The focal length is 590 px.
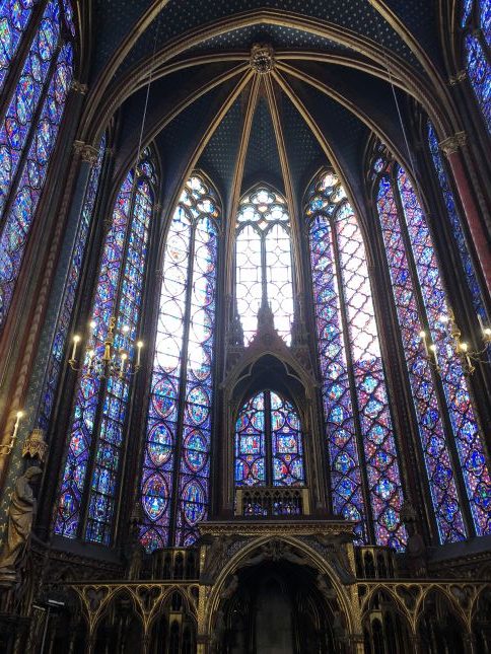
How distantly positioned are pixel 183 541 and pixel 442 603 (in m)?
6.29

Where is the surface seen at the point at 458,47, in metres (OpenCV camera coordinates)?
(5.14, -6.77, 14.19)

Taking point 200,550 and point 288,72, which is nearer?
point 200,550

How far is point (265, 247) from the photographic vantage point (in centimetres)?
2006

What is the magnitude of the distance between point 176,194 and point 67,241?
7.66m

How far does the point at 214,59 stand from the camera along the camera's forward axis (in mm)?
17406

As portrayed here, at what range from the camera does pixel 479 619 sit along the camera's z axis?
1008 cm

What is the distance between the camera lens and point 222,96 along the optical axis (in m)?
19.0

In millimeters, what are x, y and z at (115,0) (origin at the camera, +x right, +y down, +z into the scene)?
(-3275, -8207, 14750)

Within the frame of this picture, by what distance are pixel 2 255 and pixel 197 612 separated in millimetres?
6903

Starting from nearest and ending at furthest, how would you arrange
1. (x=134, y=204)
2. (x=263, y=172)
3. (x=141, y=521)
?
(x=141, y=521), (x=134, y=204), (x=263, y=172)

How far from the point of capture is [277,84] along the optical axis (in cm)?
1906

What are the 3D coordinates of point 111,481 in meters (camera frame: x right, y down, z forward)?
(-3.20, 3.67, 13.98)

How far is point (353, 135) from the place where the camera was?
19406 millimetres

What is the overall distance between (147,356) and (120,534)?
481cm

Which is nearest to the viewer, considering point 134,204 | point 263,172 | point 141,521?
point 141,521

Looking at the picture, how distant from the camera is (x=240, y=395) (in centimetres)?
1424

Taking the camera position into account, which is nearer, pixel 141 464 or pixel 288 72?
pixel 141 464

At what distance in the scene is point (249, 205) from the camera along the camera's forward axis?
20906 mm

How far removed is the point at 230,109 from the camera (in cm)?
1956

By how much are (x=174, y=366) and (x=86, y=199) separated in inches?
205

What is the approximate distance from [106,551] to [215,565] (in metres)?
3.56

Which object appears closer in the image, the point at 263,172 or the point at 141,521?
the point at 141,521
